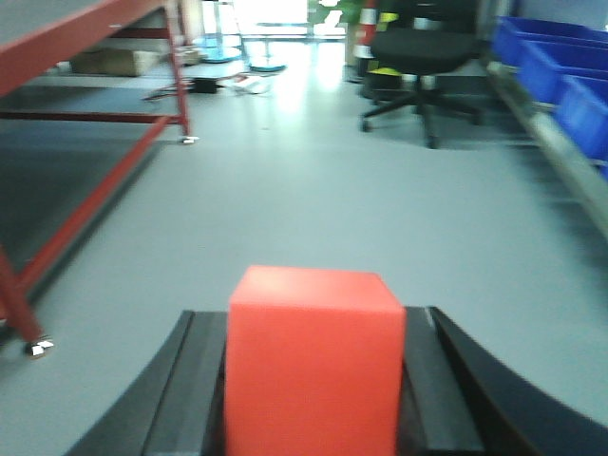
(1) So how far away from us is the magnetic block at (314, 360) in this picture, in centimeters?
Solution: 7.9 cm
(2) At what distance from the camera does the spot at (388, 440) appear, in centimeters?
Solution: 6.7 cm
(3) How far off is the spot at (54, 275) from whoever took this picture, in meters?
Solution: 1.634 m
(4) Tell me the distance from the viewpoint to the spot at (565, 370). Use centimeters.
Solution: 119.5 cm
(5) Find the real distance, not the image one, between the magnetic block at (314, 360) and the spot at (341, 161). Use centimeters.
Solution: 225.7 cm
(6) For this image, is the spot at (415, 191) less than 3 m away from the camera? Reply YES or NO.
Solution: YES
